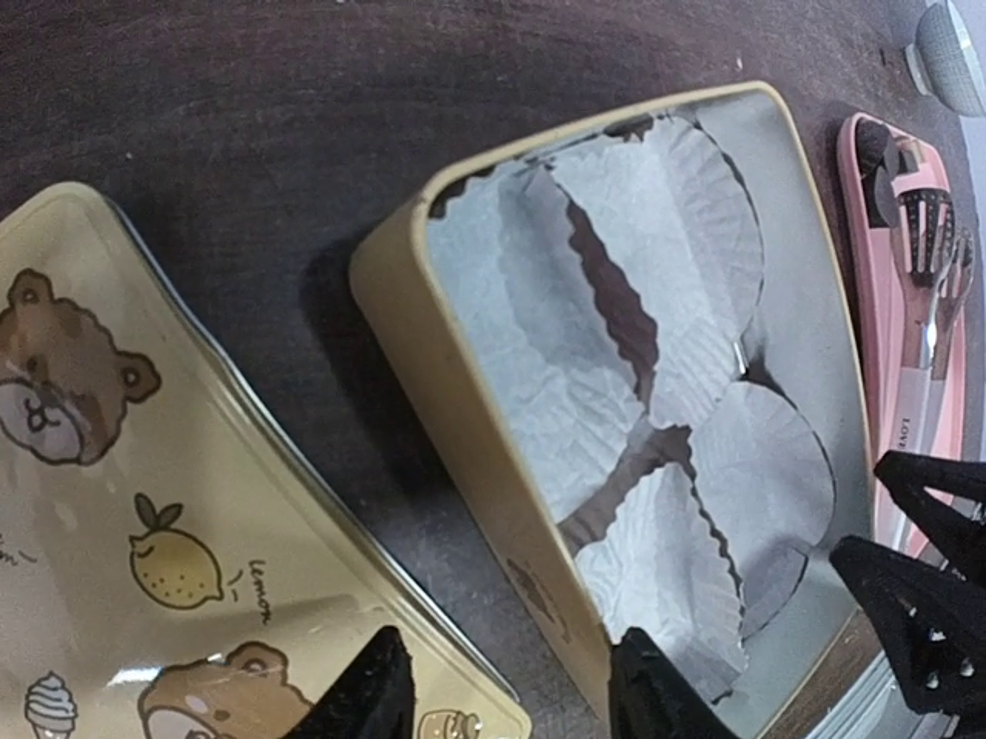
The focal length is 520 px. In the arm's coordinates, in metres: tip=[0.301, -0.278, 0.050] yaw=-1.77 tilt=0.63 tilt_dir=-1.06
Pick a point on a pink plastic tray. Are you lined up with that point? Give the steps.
Pink plastic tray: pixel (891, 384)
Going straight down, the gripper lands at: (435, 580)
Offset right in the image ≈ 0.281 m
Offset up in the image ≈ 0.050 m
Image right, in the arm's axes = (cos(yaw), sin(yaw)) = (cos(-1.77), sin(-1.77)) = (-0.198, -0.980)
Image up, in the arm's axes = (-sin(yaw), cos(yaw)) = (0.980, -0.198)
Move = offset right × image right + offset up × image up = 0.281 × (-0.198, -0.980) + 0.050 × (0.980, -0.198) = (-0.007, -0.285) m
Target = tip + move = (0.301, -0.278) + (-0.007, -0.285) = (0.294, -0.563) m
Distance to move = √((-0.007)² + (-0.285)²) = 0.285 m
Lined up (within 0.02 m)? 0.285 ≥ 0.02, so no
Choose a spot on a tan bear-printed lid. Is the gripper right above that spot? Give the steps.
Tan bear-printed lid: pixel (139, 462)
Going straight down, the gripper lands at: (435, 580)
Offset right in the image ≈ -0.068 m
Offset up in the image ≈ 0.037 m
Image right, in the arm's axes = (cos(yaw), sin(yaw)) = (cos(-1.77), sin(-1.77)) = (-0.198, -0.980)
Image up, in the arm's axes = (-sin(yaw), cos(yaw)) = (0.980, -0.198)
Move = offset right × image right + offset up × image up = -0.068 × (-0.198, -0.980) + 0.037 × (0.980, -0.198) = (0.050, 0.059) m
Target = tip + move = (0.301, -0.278) + (0.050, 0.059) = (0.351, -0.219) m
Distance to move = √(0.050² + 0.059²) = 0.077 m
Lined up (within 0.02 m)? 0.077 ≥ 0.02, so no
